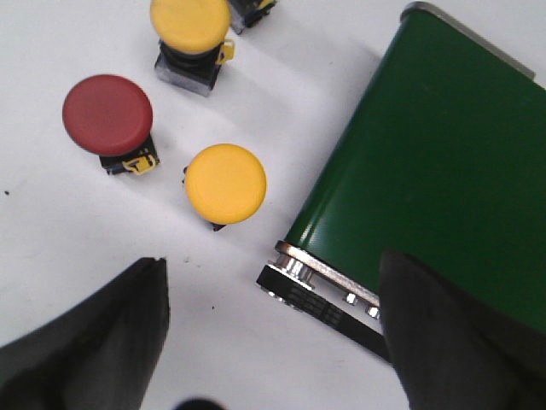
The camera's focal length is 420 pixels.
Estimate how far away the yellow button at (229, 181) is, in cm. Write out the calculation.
Actual size ≈ 3.8 cm
Edge pixels: (190, 201), (262, 165)
Apparent size = √((262 − 190)² + (201 − 165)²) = 80 px
Distance = focal length × actual size / apparent size = 420 × 3.8 / 80 = 19.9 cm
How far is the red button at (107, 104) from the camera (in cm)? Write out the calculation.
Actual size ≈ 3.7 cm
Edge pixels: (107, 74), (107, 155)
Apparent size = 155 − 74 = 81 px
Distance = focal length × actual size / apparent size = 420 × 3.7 / 81 = 19.2 cm
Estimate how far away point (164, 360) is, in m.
0.251
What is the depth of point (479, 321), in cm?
7.9
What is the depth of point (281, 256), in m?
0.207
